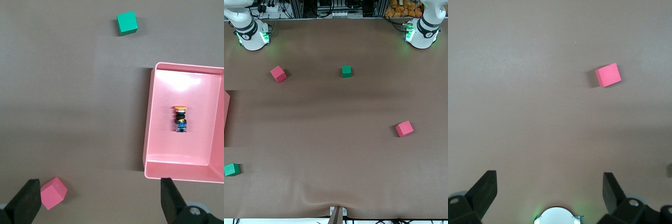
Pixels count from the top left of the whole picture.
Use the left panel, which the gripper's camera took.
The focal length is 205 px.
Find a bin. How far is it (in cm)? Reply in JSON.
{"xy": [187, 170], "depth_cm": 63.9}
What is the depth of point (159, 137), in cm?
66.3
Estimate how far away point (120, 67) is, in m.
0.633
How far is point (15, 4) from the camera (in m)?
0.605
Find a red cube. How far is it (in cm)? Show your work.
Position in the image: (52, 192)
Endpoints: (45, 183), (59, 202)
Size in the image = √((59 - 45)² + (202 - 183)²) = 24 px
Real size ≈ 7.2 cm
Distance from the camera = focal length × real size / size in the image = 205 × 7.2 / 24 = 61.5 cm
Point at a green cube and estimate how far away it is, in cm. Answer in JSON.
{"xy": [126, 22], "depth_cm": 57.2}
